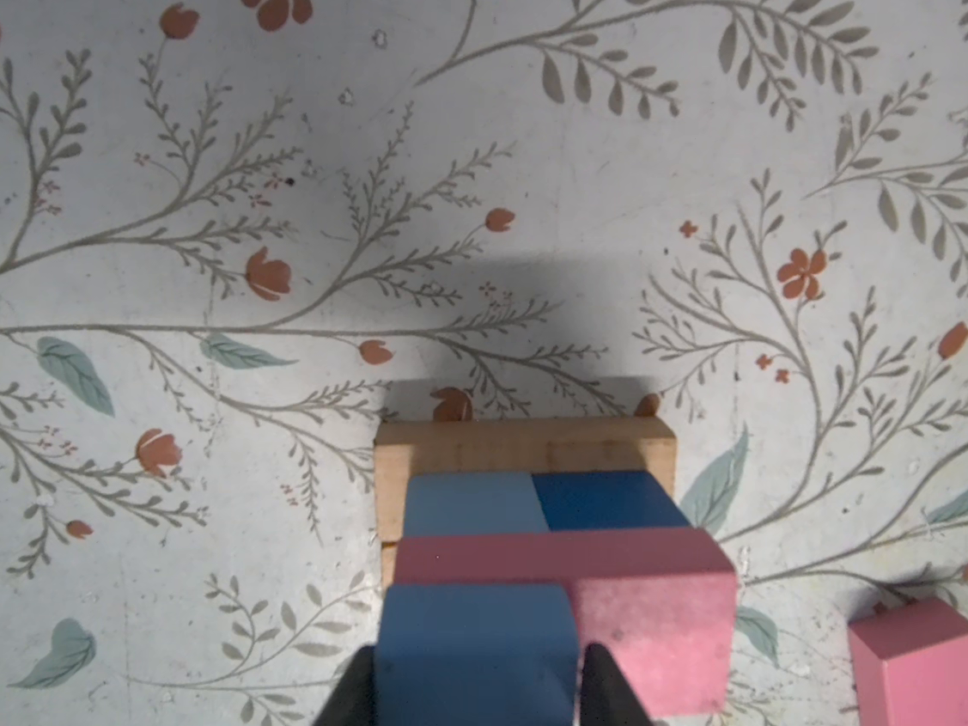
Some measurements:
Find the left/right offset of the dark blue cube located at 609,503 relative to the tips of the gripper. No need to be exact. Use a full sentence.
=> The arm's lateral step to align the jaws with the dark blue cube located at 609,503 is 30 millimetres to the right.
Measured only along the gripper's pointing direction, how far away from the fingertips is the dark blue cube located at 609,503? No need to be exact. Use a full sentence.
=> The gripper's remaining advance to be level with the dark blue cube located at 609,503 is 38 millimetres.
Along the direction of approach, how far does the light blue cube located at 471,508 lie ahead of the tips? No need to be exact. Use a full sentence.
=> In the gripper's forward direction, the gap from the tips to the light blue cube located at 471,508 measures 35 millimetres.
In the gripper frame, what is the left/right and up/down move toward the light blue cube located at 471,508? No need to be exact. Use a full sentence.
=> For a straight-on approach to the light blue cube located at 471,508, shift the end effector 1 millimetre to the left and 4 millimetres up.
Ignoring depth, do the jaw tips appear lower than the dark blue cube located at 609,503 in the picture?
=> Yes.
